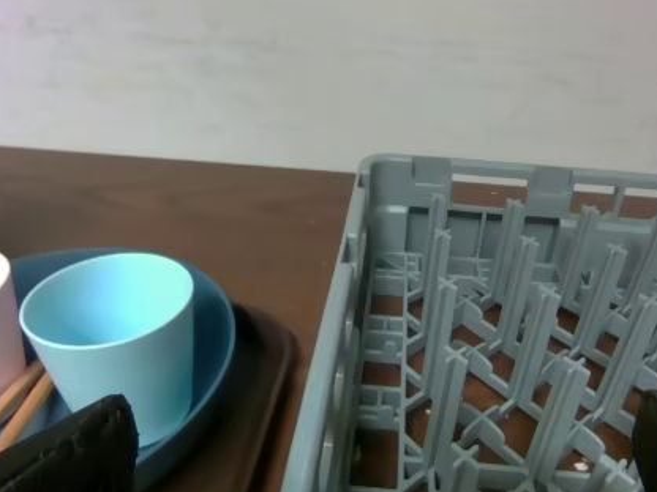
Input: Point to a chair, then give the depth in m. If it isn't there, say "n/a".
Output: n/a
Input: Can the camera see the rack wall right now? (Y/N)
Output: Y
